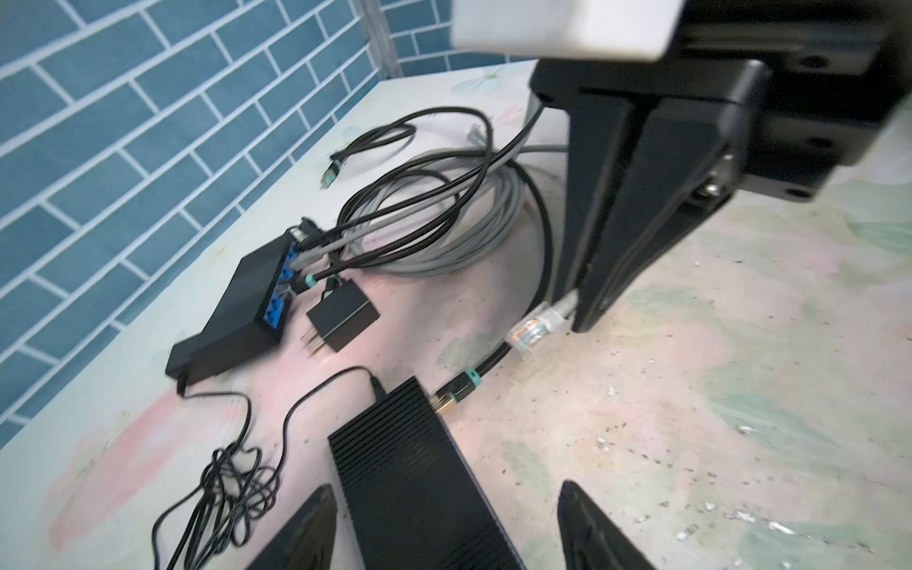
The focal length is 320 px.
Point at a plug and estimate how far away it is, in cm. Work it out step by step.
Location: (343, 313)
Opposite edges: (319, 302), (352, 339)
Apparent size = √((352 - 319)² + (339 - 302)²) = 50 px
Physical size ≈ 4.0 cm
Depth = focal length × physical size / apparent size = 320 × 4.0 / 50 = 25.6 cm
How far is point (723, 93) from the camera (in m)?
0.085
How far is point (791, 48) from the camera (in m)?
0.081
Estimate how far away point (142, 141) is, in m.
0.396
